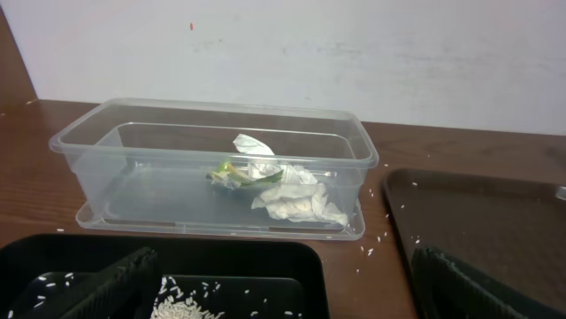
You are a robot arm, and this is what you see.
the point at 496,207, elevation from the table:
0.0 centimeters.
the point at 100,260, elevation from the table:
1.7 centimeters.
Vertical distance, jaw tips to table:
16.8 centimeters.
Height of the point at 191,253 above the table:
2.7 centimeters.
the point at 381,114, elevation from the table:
2.0 centimeters.
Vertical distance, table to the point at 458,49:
15.8 centimeters.
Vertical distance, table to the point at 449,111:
3.6 centimeters.
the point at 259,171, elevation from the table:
8.6 centimeters.
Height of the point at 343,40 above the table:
15.8 centimeters.
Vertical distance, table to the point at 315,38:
15.8 centimeters.
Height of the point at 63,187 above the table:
0.0 centimeters.
